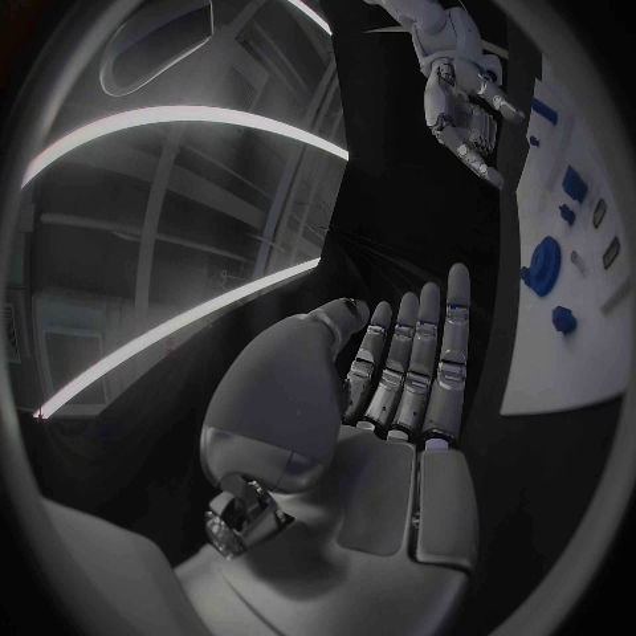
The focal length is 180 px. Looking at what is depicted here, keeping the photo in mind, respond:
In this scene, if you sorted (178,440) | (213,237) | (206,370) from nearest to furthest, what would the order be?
(178,440), (206,370), (213,237)

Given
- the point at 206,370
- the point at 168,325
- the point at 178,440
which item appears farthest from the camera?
the point at 168,325

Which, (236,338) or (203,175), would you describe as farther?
(203,175)

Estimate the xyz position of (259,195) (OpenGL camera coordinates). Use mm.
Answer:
(-847, 1353, -2177)

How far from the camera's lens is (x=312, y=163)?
244.1 centimetres

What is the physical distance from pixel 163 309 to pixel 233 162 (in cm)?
168.4

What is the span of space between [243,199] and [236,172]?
29.6 centimetres

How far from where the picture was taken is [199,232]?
1.76 m

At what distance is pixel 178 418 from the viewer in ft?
1.46

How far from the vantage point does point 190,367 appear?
61.5 cm

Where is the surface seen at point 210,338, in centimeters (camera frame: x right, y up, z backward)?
(-52.3, -7.1, -76.0)

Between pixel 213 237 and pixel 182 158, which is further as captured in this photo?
pixel 213 237

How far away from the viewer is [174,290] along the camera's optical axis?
1.82 metres

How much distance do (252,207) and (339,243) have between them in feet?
4.89

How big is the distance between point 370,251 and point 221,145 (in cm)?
192.6

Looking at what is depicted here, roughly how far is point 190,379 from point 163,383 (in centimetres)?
11.8

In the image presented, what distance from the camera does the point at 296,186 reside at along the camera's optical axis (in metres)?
2.48

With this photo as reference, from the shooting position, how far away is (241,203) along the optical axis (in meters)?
1.99

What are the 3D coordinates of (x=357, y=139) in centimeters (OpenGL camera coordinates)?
(29.4, 118.4, -120.1)

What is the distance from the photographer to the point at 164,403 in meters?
0.47

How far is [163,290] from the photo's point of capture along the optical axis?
1.69m

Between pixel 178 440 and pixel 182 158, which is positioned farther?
pixel 182 158

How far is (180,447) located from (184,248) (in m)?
2.04
